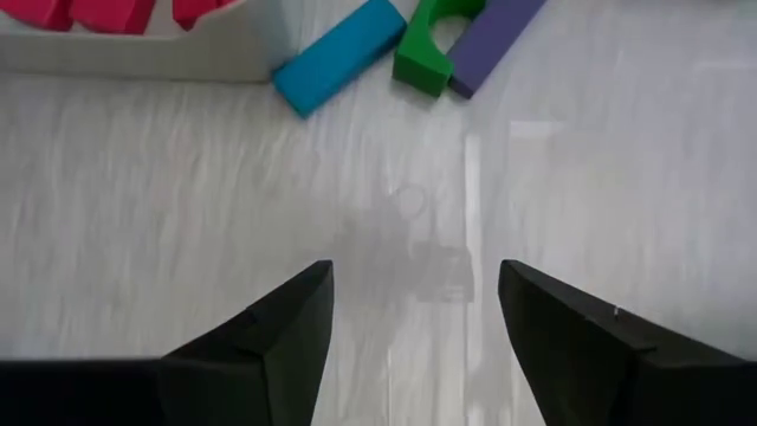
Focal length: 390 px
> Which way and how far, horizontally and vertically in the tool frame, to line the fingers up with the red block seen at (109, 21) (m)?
Left: 0.151 metres and up: 0.079 metres
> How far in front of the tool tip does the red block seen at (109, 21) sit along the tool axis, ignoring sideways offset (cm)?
12.5 centimetres
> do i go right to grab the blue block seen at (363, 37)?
No
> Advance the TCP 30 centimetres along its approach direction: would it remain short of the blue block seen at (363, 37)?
No
